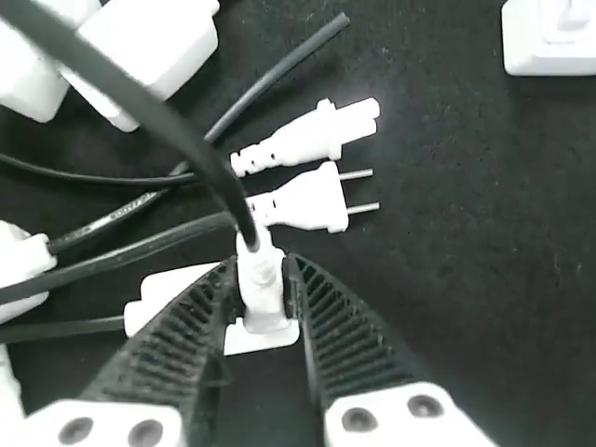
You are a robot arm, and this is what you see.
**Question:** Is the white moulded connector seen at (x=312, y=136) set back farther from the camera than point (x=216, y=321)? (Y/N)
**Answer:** Y.

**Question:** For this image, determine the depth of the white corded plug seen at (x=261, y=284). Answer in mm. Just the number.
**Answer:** 121

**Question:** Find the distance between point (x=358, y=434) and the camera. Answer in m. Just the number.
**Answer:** 0.073

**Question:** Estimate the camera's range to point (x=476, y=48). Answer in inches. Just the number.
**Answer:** 6.1

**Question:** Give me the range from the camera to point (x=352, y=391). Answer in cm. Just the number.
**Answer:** 8.3

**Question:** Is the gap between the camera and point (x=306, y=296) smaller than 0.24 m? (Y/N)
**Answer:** Y.

